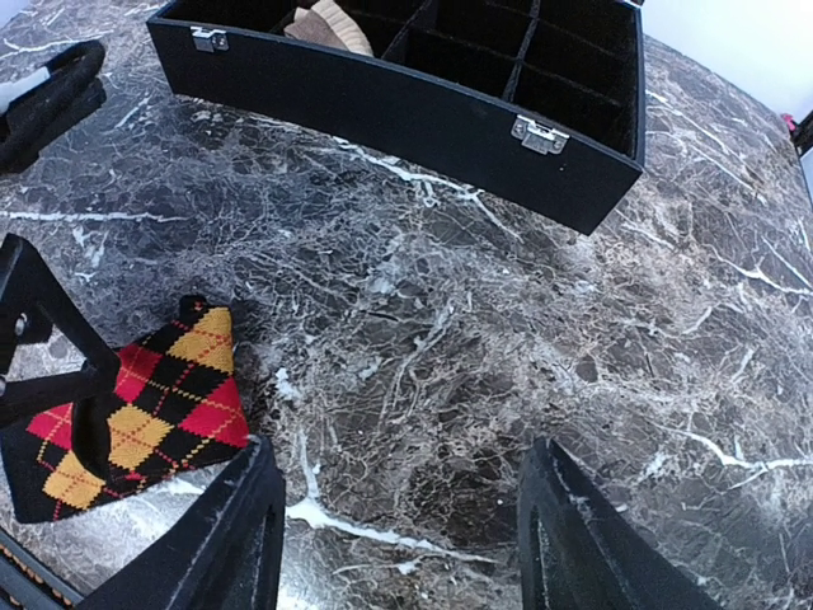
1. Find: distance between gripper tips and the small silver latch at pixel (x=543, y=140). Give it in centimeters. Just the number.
19.7
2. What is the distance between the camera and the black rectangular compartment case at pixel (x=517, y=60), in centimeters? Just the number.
26.5
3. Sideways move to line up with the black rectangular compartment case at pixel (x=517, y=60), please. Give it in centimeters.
8.2 to the right
